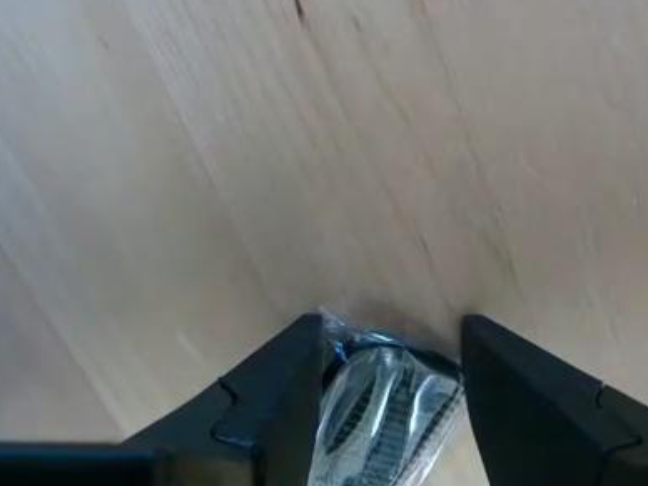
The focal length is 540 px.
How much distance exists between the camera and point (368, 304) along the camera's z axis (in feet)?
0.329

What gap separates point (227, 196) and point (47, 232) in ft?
0.117

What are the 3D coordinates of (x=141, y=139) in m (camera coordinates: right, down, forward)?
(-0.031, -0.018, 0.093)

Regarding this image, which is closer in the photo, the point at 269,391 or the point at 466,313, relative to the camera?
the point at 269,391

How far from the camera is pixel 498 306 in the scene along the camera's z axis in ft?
0.321

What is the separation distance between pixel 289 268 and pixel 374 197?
0.067ft

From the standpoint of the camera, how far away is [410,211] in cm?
9.3

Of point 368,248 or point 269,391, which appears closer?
point 269,391

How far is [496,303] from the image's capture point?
9.8 centimetres

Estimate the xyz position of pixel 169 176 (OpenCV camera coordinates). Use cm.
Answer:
(-2.7, -1.2, 9.5)

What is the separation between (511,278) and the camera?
3.76 inches

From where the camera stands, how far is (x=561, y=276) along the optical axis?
0.094 m

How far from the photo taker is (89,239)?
10.1 centimetres

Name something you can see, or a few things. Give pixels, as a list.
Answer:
- small clear crinkly packet (376, 423)

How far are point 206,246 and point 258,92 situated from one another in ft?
0.096

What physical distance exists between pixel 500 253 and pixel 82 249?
0.250 feet

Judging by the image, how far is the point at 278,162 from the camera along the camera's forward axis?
9.2 cm
